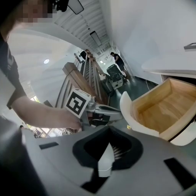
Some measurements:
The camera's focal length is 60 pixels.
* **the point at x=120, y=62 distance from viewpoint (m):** 2.66
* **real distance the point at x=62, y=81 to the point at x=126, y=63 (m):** 3.08
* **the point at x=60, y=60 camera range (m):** 2.86
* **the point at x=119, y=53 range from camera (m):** 2.43
